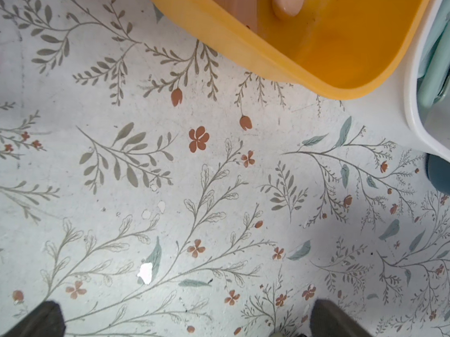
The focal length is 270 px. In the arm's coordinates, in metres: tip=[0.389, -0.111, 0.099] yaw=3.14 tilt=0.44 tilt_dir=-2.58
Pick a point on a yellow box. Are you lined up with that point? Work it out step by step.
Yellow box: pixel (336, 49)
Going straight down, the gripper lands at: (140, 211)
Offset right in the image: about 0.126 m
Offset up in the image: about 0.098 m
Image right, in the arm's axes = (cos(yaw), sin(yaw)) = (cos(3.14), sin(3.14)) = (-1.000, 0.002)
Image up, in the arm's axes = (-sin(yaw), cos(yaw)) = (-0.002, -1.000)
Move = offset right * image right + offset up * image up = 0.126 * (-1.000, 0.002) + 0.098 * (-0.002, -1.000) = (-0.126, -0.098) m
Goal = tip + move = (0.389, -0.111) + (-0.126, -0.098) = (0.263, -0.209) m
Distance to move = sqrt((-0.126)^2 + (-0.098)^2) = 0.160 m
Lined up (within 0.02 m)? 0.160 >= 0.02, so no
